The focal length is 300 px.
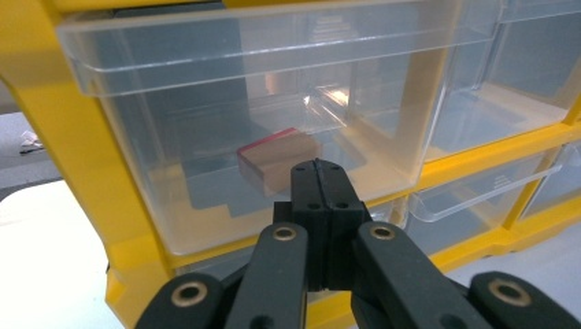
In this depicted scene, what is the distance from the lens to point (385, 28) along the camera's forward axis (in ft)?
0.32

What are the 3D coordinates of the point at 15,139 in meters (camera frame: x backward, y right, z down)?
(-1.634, -1.520, -0.143)

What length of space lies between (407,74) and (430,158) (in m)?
0.05

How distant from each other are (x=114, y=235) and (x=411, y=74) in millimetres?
128

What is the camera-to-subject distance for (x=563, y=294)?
22.3cm

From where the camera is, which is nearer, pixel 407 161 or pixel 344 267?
pixel 344 267

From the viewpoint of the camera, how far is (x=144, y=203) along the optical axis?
0.328 ft

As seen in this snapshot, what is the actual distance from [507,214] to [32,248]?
1.343 feet

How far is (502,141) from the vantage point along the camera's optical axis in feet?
0.56

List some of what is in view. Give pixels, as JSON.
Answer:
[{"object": "drawer", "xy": [239, 124]}]

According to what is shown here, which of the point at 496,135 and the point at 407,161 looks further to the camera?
the point at 496,135

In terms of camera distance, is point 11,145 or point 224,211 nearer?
point 224,211

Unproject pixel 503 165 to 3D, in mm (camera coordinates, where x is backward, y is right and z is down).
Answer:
(-175, 126, 0)

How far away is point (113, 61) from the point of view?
7.1 centimetres

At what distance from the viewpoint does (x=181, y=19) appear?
0.07m

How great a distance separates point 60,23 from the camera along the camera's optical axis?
0.07 meters

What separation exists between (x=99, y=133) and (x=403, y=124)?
0.391 ft

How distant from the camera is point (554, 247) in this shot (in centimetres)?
25.6
